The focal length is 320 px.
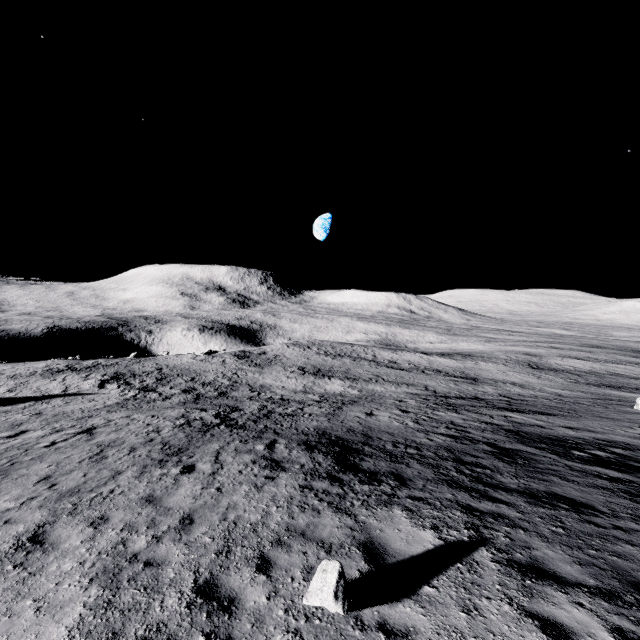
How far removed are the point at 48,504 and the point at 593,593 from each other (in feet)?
36.5

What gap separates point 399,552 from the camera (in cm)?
581

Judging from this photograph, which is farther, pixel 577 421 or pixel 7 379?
pixel 7 379

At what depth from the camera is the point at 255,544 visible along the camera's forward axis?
20.2ft

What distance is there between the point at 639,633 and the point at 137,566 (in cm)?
727

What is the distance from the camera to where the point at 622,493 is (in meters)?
8.59

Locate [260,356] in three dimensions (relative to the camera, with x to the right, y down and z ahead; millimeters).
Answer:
(-10296, 6316, 55375)

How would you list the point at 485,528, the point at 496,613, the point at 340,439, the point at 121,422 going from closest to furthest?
the point at 496,613
the point at 485,528
the point at 340,439
the point at 121,422

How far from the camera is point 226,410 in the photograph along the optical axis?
21391mm

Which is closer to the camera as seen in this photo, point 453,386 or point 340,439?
point 340,439

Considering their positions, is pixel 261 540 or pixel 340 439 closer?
pixel 261 540

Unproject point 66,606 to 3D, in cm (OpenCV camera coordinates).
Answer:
(-367, 415, 464)

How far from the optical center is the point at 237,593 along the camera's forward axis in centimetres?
489

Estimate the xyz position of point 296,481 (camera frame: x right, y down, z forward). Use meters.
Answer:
(-0.68, 4.66, 9.23)

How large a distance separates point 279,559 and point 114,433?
12.6 metres

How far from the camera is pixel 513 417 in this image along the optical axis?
20.0 meters

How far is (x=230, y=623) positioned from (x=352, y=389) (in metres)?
29.8

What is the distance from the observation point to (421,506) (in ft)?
24.8

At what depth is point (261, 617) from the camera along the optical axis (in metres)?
4.44

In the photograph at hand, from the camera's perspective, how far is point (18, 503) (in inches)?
314

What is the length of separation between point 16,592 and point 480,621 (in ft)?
22.6

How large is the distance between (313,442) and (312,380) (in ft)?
81.1

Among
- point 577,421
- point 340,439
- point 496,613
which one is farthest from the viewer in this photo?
point 577,421
